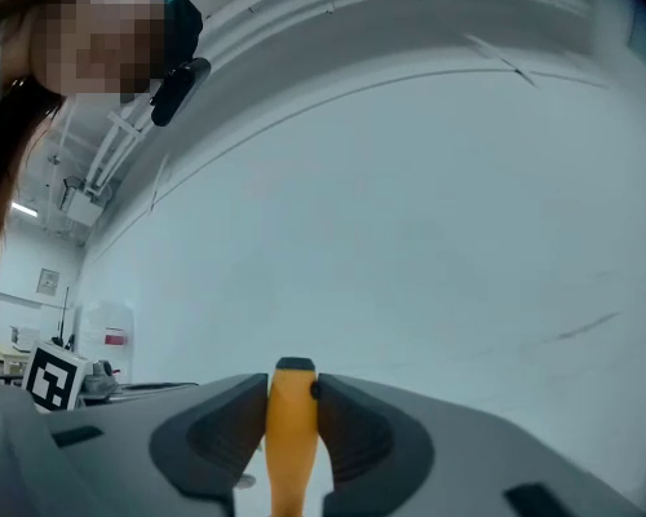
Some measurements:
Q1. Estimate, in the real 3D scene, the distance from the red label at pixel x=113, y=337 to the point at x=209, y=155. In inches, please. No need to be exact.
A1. Approx. 48 in.

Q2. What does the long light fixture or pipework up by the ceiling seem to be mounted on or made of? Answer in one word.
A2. Metal

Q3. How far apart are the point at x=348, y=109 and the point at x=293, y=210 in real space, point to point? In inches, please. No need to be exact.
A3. Approx. 21 in.

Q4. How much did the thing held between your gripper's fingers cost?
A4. Can't tell from a photo.

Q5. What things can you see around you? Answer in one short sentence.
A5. I can see a yellow-orange object with a dark tip in my gripper, a black-and-white square marker, a white wall, a ceiling light and part of a person.

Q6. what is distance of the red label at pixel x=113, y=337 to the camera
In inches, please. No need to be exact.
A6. Approx. 25 in.

